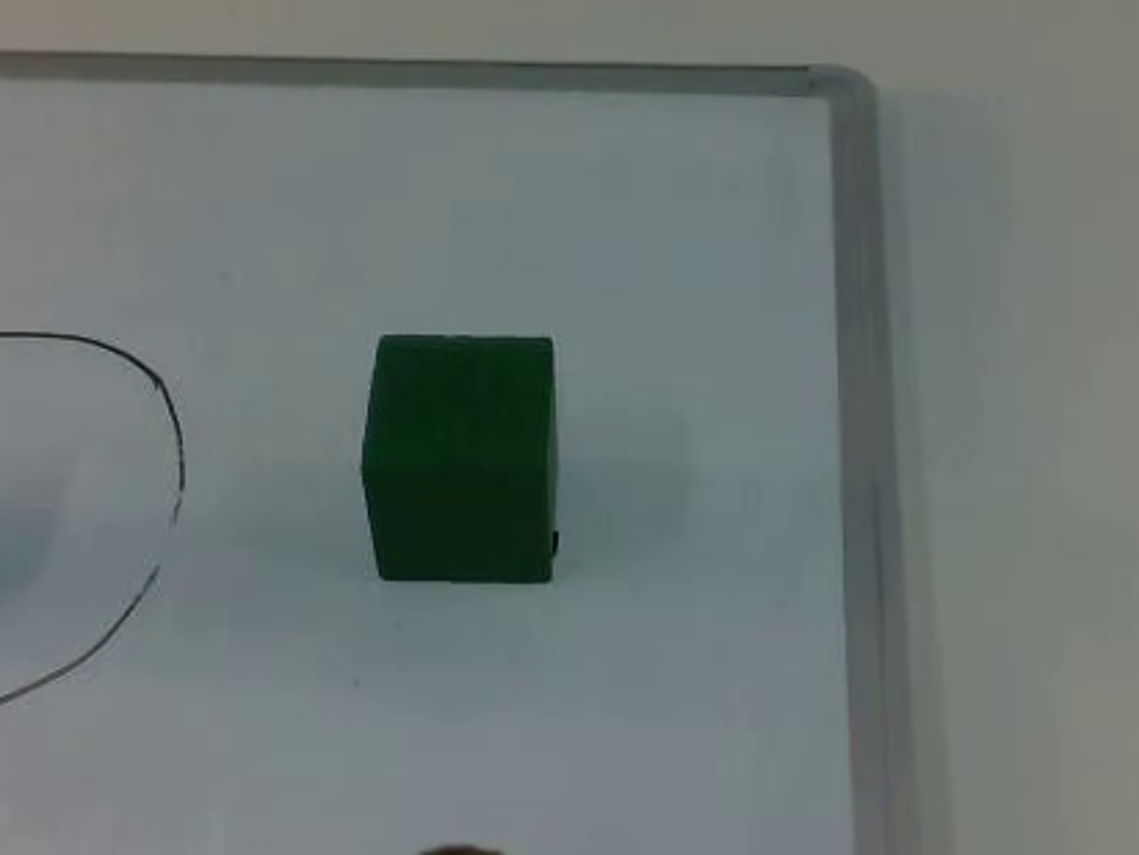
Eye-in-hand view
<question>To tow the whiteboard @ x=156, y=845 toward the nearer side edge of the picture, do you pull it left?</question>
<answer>yes</answer>
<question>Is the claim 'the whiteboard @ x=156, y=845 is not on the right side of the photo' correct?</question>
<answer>yes</answer>
